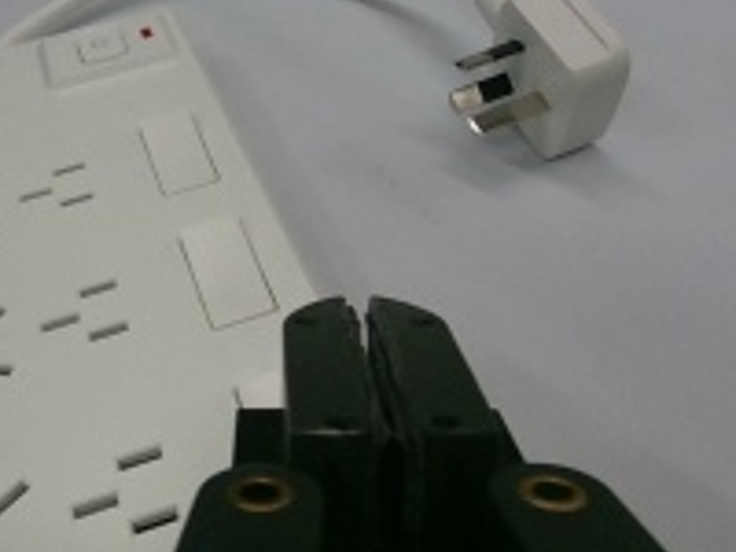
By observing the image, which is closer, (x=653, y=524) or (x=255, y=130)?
(x=653, y=524)

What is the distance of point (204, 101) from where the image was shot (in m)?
0.21

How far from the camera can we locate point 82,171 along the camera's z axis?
19.0cm

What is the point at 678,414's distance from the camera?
0.17 meters

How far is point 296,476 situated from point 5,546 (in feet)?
0.25

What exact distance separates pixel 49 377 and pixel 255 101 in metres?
0.13

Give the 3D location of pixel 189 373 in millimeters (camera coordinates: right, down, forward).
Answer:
(-34, 18, 146)

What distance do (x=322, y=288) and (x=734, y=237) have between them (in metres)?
0.10

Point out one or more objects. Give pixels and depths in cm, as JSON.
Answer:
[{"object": "white plug", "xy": [557, 68], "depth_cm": 20.2}, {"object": "white power strip", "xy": [60, 329], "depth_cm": 15.5}]

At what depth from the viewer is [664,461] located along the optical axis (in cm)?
16.0

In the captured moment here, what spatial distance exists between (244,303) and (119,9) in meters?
0.19

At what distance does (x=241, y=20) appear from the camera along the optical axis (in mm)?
287

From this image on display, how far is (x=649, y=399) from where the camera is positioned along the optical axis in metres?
0.17

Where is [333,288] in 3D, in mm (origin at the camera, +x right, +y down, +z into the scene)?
(-9, 3, 194)

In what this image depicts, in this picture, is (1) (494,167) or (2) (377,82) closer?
(1) (494,167)

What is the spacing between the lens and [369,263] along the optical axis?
0.656 ft

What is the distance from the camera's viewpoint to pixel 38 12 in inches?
10.98

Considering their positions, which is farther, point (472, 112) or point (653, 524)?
point (472, 112)
